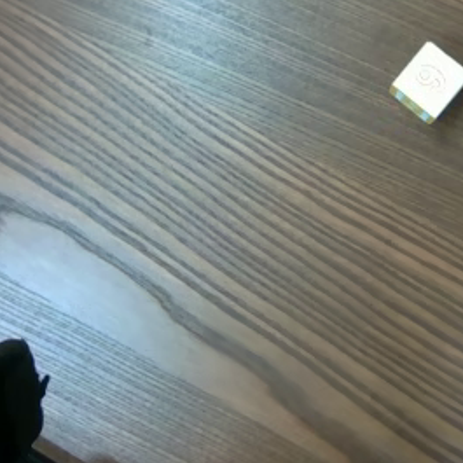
Need depth of the plain cube at [432, 79] from the camera. In metres, please. Tell me briefly. From the lens, the plain cube at [432, 79] is about 0.296 m away.
The plain cube at [432, 79]: how wide, in metres? Tell me briefly. The physical width of the plain cube at [432, 79] comes out to 0.028 m.
